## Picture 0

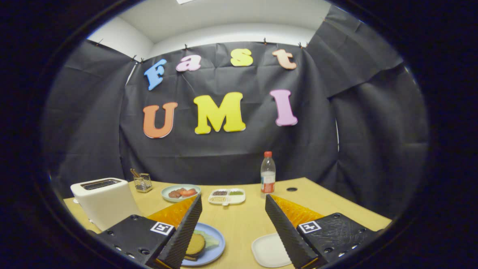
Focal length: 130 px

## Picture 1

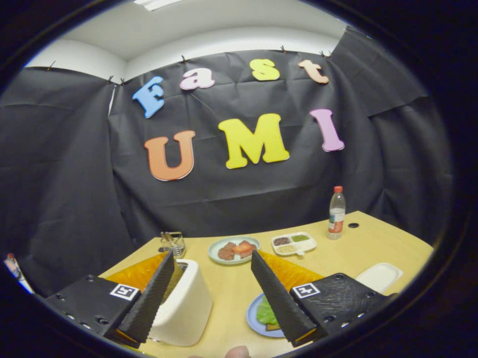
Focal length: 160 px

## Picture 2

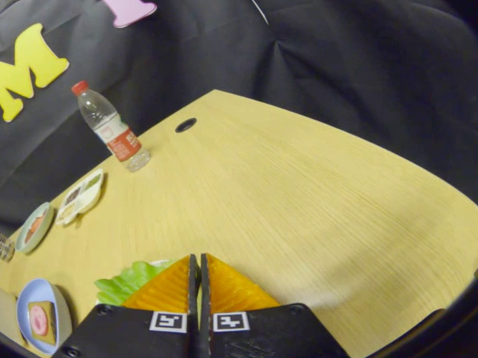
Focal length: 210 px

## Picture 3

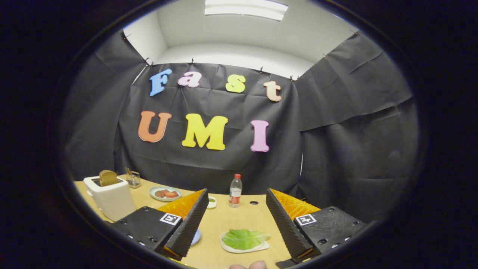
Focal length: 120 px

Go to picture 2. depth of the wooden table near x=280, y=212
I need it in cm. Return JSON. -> {"answer_cm": 19.9}
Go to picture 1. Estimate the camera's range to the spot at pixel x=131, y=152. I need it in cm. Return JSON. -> {"answer_cm": 80.1}
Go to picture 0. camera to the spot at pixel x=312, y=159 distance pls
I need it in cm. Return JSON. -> {"answer_cm": 84.2}
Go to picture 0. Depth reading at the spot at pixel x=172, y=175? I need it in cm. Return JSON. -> {"answer_cm": 80.8}
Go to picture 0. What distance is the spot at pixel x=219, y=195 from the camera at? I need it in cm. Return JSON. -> {"answer_cm": 51.6}
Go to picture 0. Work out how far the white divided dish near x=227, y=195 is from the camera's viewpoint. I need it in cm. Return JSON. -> {"answer_cm": 50.7}
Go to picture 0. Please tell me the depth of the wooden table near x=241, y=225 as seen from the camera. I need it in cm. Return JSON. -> {"answer_cm": 29.3}
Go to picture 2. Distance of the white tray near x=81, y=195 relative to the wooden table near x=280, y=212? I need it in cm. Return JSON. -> {"answer_cm": 44.9}
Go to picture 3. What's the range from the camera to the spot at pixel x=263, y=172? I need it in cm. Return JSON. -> {"answer_cm": 100.1}
